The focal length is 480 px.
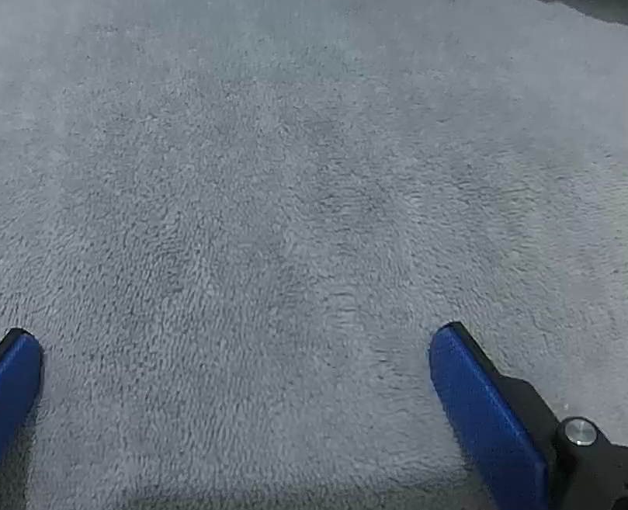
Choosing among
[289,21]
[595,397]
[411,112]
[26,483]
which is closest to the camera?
[26,483]

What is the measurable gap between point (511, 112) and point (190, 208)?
0.111 meters

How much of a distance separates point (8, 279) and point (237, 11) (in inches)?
5.05

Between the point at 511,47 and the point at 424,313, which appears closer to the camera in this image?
the point at 424,313

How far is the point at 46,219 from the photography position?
112 millimetres

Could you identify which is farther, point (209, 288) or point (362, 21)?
point (362, 21)

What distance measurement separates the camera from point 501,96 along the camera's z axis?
0.153m

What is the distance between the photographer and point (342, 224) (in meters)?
0.120

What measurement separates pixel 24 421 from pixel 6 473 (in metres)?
0.013

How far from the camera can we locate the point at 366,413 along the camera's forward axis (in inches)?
3.81

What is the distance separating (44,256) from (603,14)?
28.5cm

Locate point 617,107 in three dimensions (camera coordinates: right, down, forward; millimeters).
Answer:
(129, -55, 162)

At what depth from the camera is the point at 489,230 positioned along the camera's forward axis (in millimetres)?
124

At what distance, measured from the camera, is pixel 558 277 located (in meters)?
0.119

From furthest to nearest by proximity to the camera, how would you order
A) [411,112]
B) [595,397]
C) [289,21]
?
[289,21]
[411,112]
[595,397]

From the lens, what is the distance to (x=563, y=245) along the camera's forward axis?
0.407 feet

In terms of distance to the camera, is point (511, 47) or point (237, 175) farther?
point (511, 47)

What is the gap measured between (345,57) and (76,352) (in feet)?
0.408

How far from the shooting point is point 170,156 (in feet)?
0.412

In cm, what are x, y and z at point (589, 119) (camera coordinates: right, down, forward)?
(10.7, -4.7, 15.5)

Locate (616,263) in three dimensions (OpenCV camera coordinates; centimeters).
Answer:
(9.2, 0.5, 12.3)

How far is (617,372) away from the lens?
10.7 centimetres

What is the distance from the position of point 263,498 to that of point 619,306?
106 millimetres
